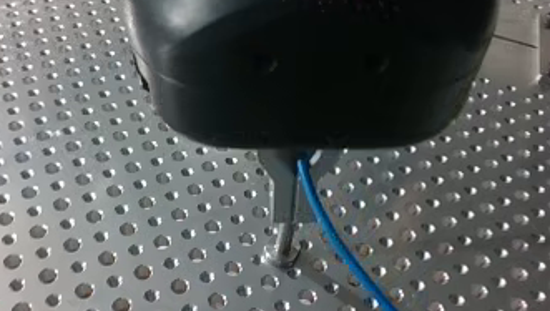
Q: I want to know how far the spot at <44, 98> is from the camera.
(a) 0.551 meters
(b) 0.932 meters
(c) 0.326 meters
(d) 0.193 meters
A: c
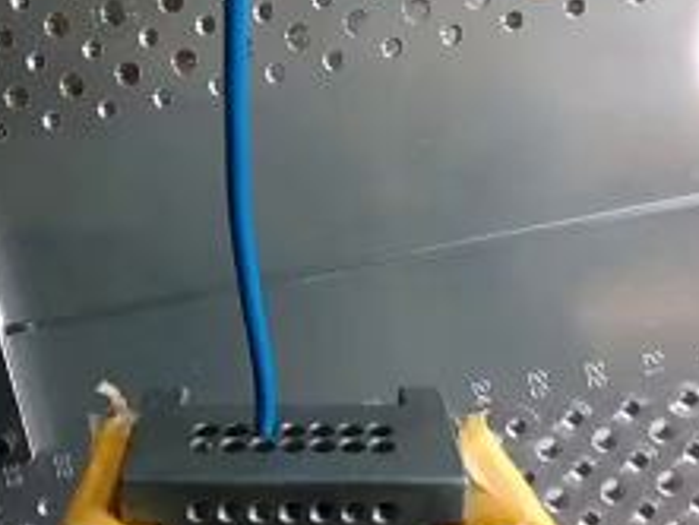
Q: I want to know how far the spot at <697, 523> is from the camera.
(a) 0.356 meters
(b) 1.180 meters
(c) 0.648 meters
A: a
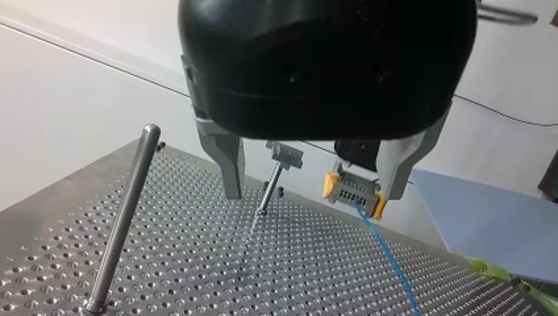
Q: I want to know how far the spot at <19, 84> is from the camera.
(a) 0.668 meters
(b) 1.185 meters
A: b
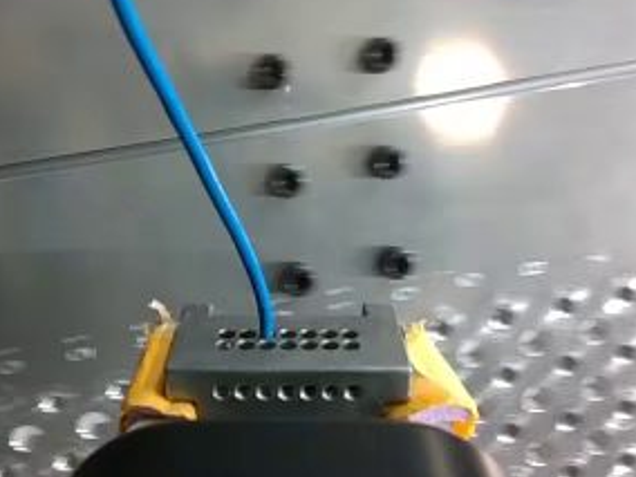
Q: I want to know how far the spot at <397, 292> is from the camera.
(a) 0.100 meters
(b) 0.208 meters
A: b
